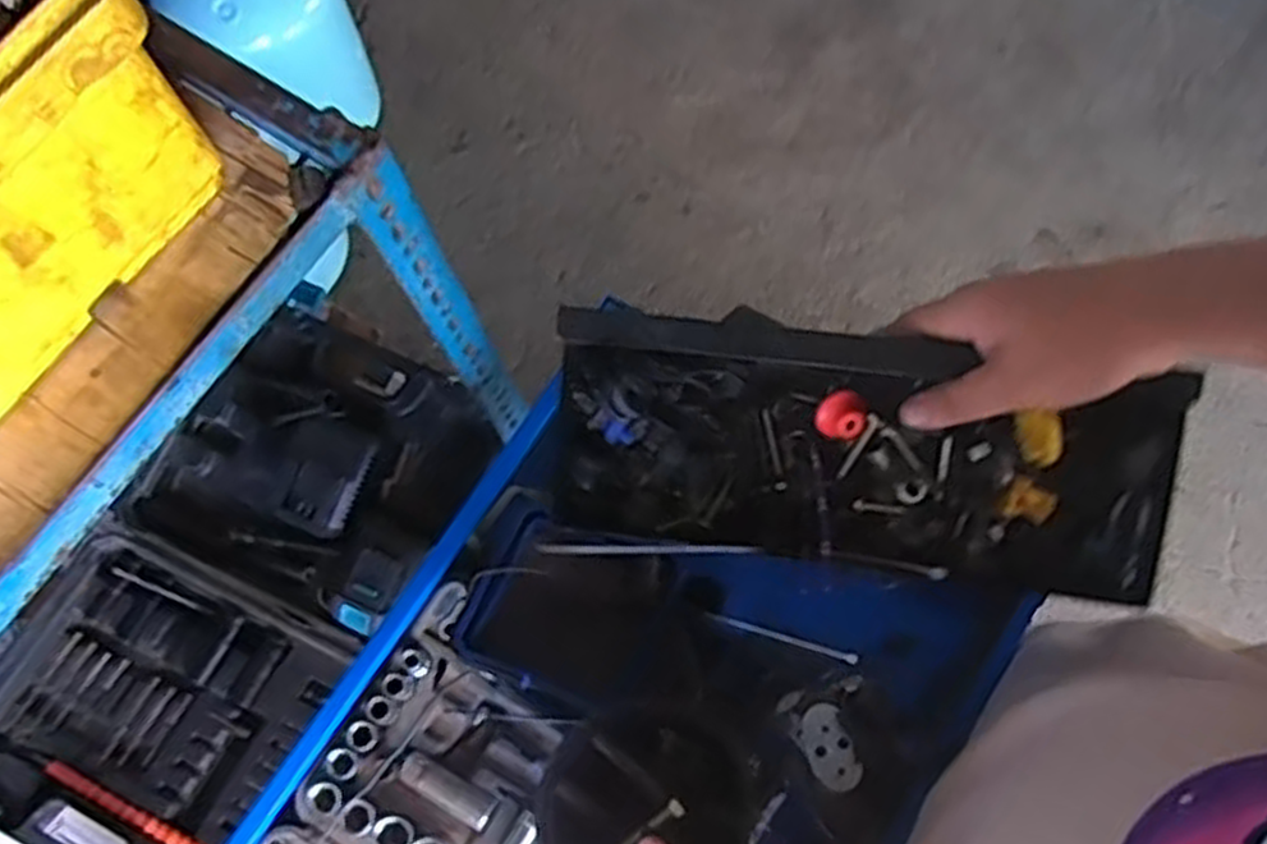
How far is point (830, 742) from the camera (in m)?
0.603
